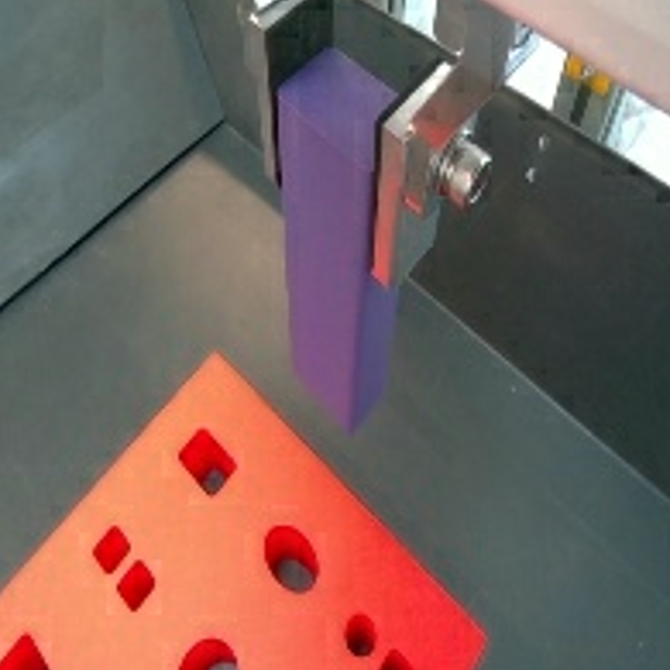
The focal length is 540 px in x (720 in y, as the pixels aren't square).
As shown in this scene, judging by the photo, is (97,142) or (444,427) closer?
(444,427)

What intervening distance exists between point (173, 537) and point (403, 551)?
0.463ft

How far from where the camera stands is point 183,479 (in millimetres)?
347

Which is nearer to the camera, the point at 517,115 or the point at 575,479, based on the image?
the point at 517,115

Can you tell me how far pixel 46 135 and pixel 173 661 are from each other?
0.374 metres

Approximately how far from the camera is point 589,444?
41.5cm

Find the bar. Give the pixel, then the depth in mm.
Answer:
(335, 235), 143 mm

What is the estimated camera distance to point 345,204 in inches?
5.26

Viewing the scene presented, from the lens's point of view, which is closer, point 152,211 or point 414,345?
point 414,345

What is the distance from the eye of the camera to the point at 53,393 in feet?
1.406

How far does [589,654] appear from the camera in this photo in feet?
1.154

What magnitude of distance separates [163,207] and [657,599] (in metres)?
0.472

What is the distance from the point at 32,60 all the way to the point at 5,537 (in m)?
0.317

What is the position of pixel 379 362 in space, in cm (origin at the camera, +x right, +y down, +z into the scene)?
(1.5, 0.7, 18.8)

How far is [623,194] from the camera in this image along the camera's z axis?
337mm

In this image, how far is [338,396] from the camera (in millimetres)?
192

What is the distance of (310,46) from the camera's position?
0.440 feet

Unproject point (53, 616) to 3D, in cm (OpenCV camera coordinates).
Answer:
(-16.4, 12.3, 30.8)
